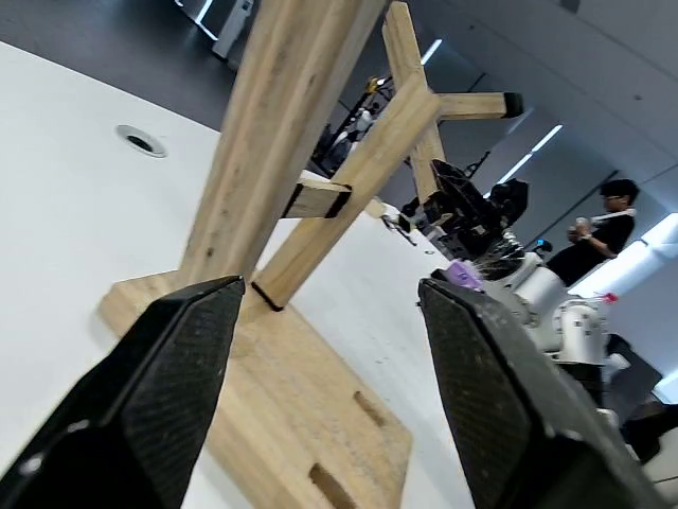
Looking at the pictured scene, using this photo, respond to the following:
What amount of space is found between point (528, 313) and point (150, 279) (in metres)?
0.355

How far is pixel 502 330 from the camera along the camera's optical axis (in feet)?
0.209

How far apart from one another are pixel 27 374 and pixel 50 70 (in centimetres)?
40.2

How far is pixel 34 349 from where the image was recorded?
0.559 feet

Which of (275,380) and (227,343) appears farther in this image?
(275,380)

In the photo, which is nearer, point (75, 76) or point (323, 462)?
point (323, 462)

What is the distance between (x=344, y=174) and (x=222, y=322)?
214 millimetres

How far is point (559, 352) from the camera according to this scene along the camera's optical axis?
1.080 feet

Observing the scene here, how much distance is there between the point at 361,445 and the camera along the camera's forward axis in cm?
24.3

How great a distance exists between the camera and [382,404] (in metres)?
0.303

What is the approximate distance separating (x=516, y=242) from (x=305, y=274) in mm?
229

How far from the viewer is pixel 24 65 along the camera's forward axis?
0.344m

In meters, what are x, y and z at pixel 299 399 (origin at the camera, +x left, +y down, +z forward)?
(0.030, 0.094, 0.237)

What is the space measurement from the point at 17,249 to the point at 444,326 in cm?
26.1

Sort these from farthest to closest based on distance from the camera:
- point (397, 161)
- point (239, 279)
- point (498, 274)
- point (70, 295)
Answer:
point (498, 274)
point (397, 161)
point (70, 295)
point (239, 279)

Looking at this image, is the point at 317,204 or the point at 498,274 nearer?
the point at 317,204

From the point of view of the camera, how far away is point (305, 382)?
255 millimetres

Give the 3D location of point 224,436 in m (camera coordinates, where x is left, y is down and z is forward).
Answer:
(0.068, 0.097, 0.189)

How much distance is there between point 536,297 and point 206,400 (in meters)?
0.356

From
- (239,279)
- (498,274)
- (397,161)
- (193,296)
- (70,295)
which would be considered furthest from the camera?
(498,274)

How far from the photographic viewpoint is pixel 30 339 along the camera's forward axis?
172 millimetres

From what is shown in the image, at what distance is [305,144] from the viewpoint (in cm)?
16.6

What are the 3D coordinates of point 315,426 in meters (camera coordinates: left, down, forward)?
(0.017, 0.110, 0.226)
